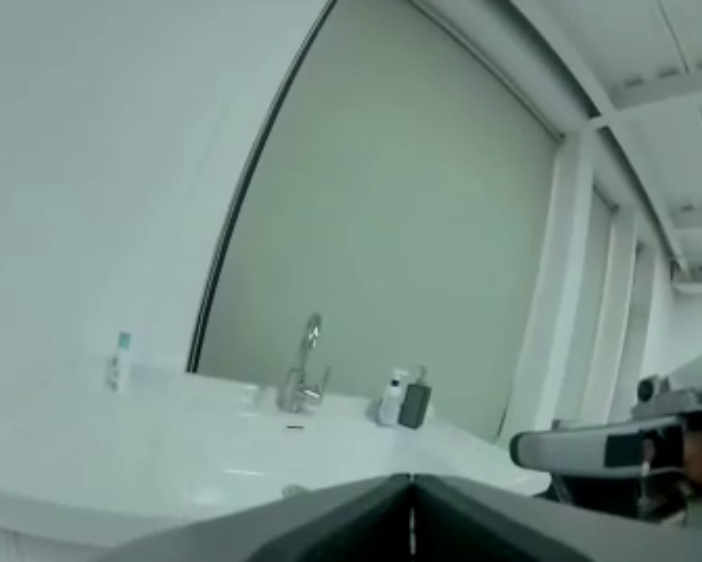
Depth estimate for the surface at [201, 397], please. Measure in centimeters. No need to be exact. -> 68cm.
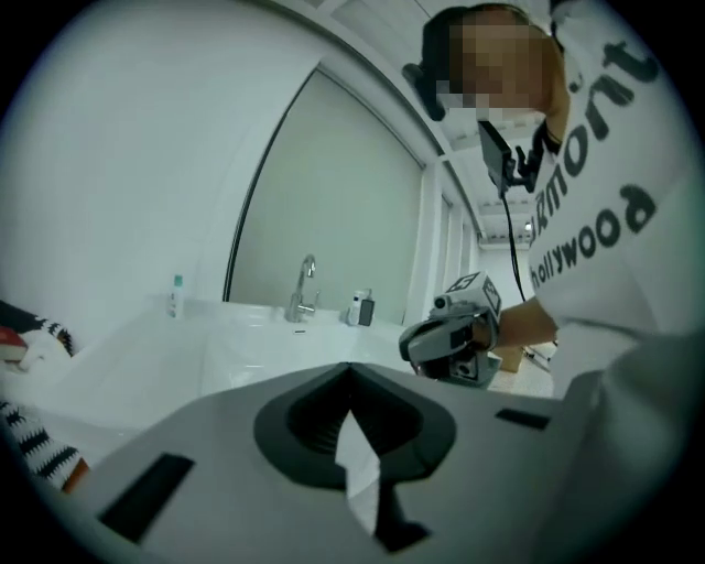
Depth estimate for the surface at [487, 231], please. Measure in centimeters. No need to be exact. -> 299cm.
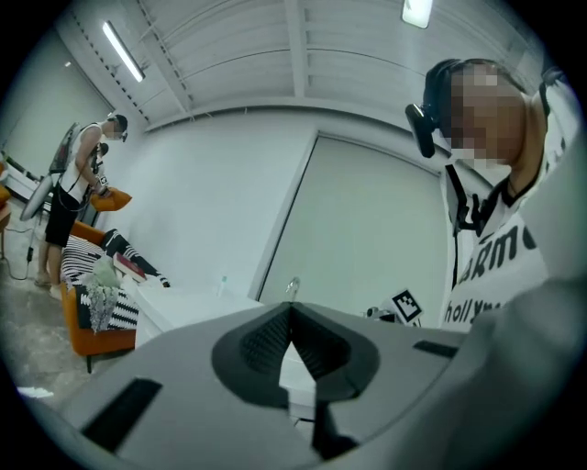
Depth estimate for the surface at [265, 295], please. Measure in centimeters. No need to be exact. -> 93cm.
